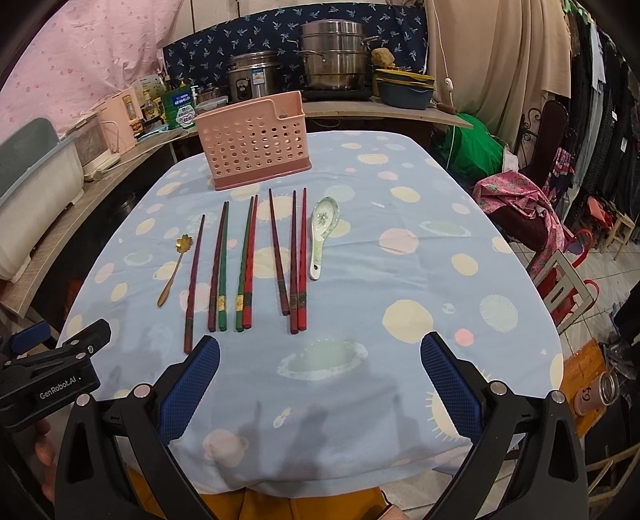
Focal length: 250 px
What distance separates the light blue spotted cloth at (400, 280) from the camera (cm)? approximately 24.9 cm
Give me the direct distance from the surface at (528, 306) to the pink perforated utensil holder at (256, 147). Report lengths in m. approximately 0.464 m
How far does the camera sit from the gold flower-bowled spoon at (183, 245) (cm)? approximately 31.2 cm
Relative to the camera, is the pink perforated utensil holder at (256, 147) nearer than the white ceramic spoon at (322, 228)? nope
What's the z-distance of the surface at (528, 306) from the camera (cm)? approximately 20.8 cm
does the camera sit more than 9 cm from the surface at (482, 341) yep
